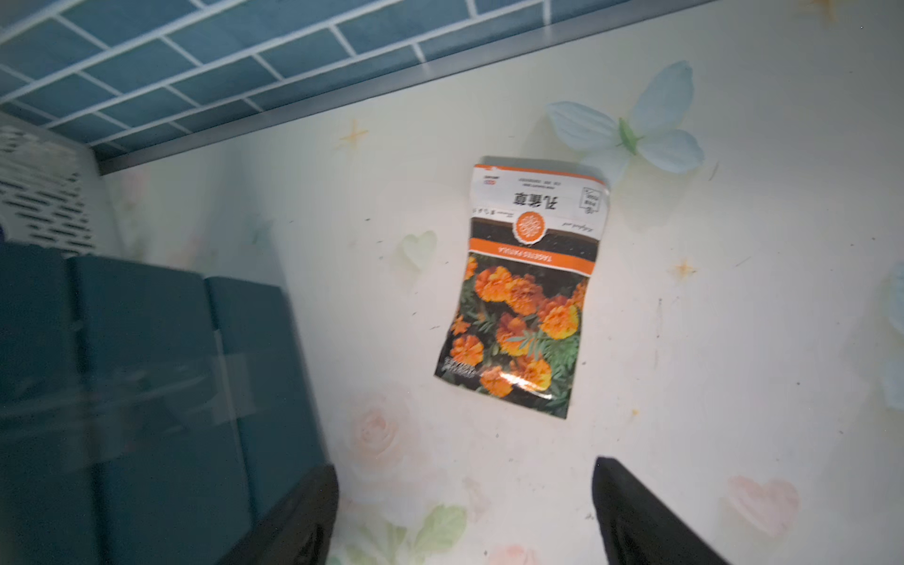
How far forward along the approach axis does the seed bag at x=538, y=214 sit relative to the gripper's fingertips?
(A) 39 cm (B) 4 cm (C) 19 cm (D) 9 cm
C
How far to the left or right of where the gripper is pointing is the seed bag?
(A) left by 6 cm (B) right by 6 cm
B
